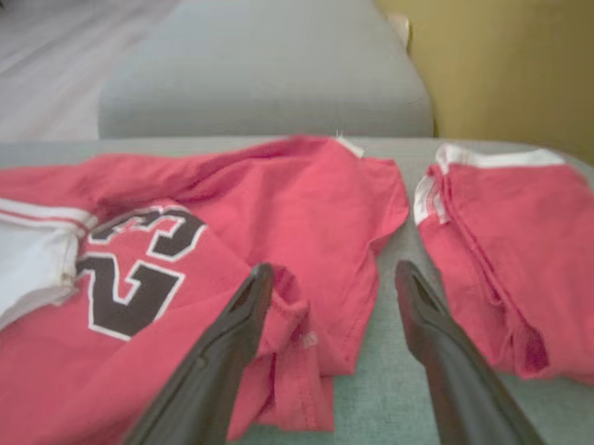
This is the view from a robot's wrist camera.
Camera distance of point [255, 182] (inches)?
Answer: 8.7
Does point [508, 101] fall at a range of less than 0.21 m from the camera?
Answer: no
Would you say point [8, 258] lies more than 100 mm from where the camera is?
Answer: yes
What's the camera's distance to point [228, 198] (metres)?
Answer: 0.230
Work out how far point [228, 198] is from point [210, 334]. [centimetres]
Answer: 16.2
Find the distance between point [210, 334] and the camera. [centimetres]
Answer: 7.7
